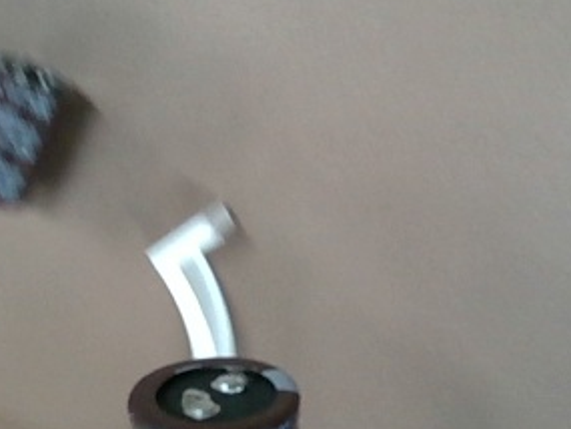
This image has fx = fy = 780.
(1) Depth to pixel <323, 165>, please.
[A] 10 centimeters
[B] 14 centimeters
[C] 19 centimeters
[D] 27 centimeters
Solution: [D] 27 centimeters
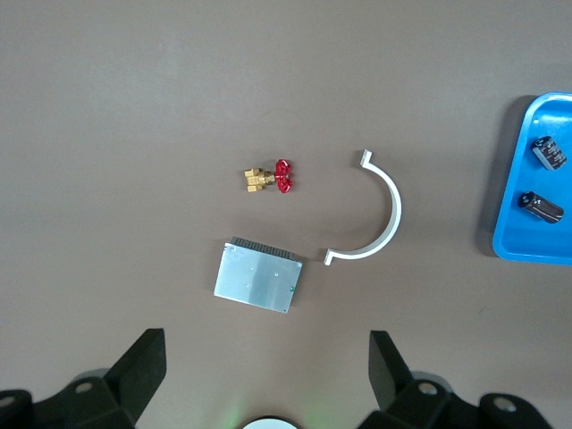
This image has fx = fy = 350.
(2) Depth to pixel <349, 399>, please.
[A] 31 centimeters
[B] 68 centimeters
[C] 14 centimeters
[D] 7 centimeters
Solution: [B] 68 centimeters
